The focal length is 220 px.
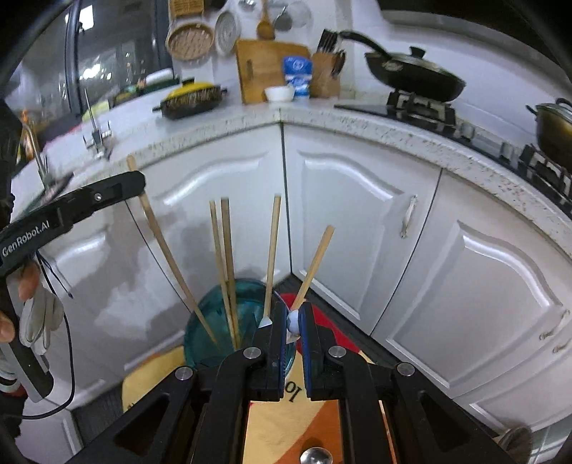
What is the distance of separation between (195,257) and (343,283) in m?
0.496

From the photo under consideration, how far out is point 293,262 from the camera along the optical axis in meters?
0.956

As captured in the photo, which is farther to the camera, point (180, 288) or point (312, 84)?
point (312, 84)

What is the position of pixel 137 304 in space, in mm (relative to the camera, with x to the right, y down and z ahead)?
(-458, 154, 543)

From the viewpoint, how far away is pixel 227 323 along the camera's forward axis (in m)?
0.249

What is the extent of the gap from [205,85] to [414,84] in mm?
689

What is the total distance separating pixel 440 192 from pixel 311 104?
0.443m

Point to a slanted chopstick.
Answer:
[168, 250]

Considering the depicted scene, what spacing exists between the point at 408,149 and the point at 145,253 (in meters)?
0.646

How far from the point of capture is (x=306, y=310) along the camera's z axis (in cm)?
11.1

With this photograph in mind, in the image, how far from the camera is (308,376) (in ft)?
0.238

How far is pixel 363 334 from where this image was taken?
0.802m

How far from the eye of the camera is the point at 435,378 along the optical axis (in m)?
0.535

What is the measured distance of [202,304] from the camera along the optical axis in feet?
0.746

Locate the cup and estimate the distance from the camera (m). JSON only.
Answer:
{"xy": [211, 319], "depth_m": 0.239}

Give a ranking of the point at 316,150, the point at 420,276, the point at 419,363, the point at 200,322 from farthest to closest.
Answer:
the point at 419,363 → the point at 316,150 → the point at 420,276 → the point at 200,322

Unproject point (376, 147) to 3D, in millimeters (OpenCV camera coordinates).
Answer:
(181, -218, 389)

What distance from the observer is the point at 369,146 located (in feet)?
1.317

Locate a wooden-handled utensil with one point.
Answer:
(315, 261)

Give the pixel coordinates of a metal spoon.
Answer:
(315, 457)

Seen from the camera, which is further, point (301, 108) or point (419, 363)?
point (419, 363)
